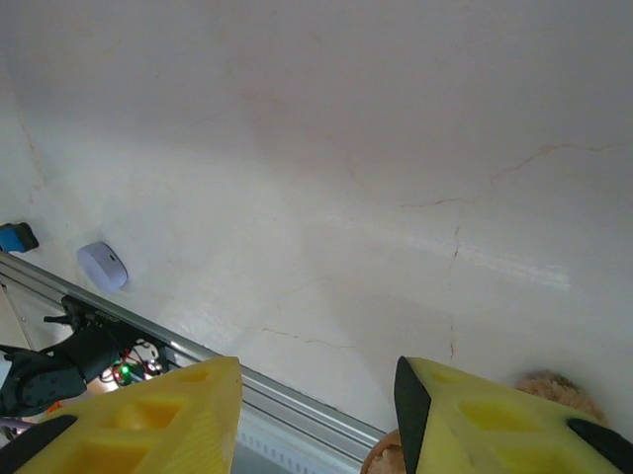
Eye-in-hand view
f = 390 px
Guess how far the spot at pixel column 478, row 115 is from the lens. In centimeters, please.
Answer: around 19.8 cm
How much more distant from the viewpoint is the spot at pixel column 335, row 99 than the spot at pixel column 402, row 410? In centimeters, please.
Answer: around 14.5 cm
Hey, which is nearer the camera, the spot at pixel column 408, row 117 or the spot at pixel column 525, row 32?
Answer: the spot at pixel column 525, row 32
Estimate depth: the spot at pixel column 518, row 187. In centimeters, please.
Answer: around 20.4 cm
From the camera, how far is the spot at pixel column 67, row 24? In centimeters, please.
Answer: around 31.8 cm
